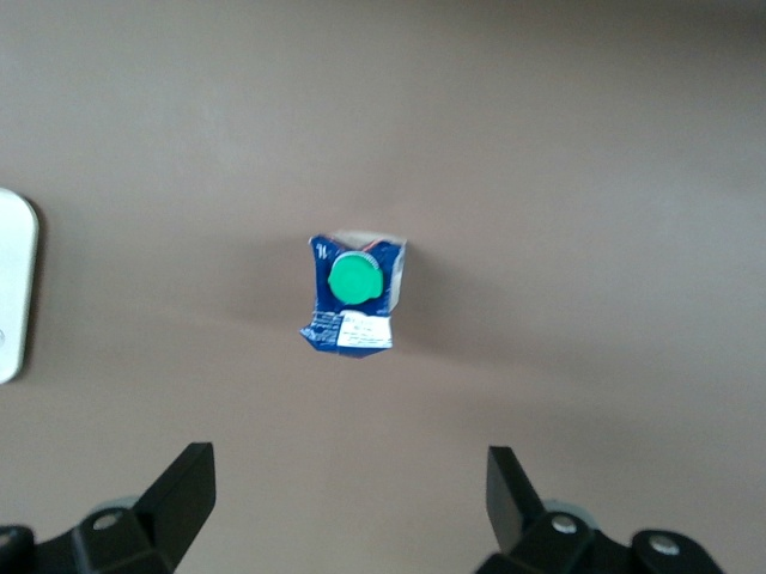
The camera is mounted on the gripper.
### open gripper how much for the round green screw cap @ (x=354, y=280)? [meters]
About 0.034 meters

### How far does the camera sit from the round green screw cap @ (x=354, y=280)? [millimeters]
About 300 millimeters

